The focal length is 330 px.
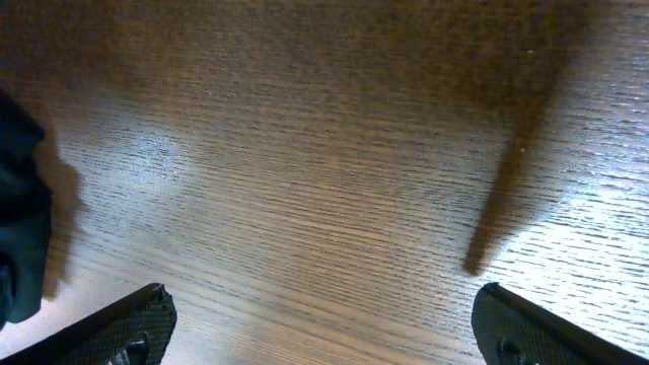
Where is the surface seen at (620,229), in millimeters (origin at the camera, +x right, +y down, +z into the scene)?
(74, 12, 81)

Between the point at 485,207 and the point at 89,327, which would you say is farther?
the point at 485,207

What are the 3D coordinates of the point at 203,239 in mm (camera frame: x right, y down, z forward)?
(-49, 24, 138)

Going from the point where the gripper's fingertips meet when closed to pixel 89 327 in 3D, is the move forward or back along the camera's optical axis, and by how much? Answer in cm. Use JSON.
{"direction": "back", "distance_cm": 2.9}

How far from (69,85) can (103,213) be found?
0.062m

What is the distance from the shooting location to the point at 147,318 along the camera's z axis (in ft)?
0.273

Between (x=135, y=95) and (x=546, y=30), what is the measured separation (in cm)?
11.6

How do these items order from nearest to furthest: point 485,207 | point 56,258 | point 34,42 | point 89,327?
point 89,327 < point 485,207 < point 34,42 < point 56,258

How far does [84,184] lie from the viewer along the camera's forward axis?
14.5cm

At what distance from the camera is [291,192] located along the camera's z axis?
109mm

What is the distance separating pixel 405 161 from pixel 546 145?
33 mm

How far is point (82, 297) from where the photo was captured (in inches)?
8.34

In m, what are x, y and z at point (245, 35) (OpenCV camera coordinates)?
(-0.020, -0.038, 0.086)

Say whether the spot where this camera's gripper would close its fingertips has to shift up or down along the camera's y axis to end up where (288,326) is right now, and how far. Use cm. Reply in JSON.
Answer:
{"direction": "down", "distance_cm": 3.2}

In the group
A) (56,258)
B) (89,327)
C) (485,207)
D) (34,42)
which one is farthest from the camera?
(56,258)

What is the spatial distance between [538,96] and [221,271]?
131 mm

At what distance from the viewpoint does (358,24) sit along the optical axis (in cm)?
7.6

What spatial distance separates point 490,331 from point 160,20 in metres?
0.124

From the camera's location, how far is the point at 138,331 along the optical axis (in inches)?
3.12

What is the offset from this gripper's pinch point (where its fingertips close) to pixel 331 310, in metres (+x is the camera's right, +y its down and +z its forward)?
(0.004, 0.018, 0.040)

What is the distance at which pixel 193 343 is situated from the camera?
193 mm

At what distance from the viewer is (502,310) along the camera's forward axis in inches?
3.21

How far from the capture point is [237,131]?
0.338ft

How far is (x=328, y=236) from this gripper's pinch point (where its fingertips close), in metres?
0.025

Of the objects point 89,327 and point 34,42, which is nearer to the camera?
point 89,327

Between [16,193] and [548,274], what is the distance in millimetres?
216

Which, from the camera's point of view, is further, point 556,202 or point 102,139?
point 102,139
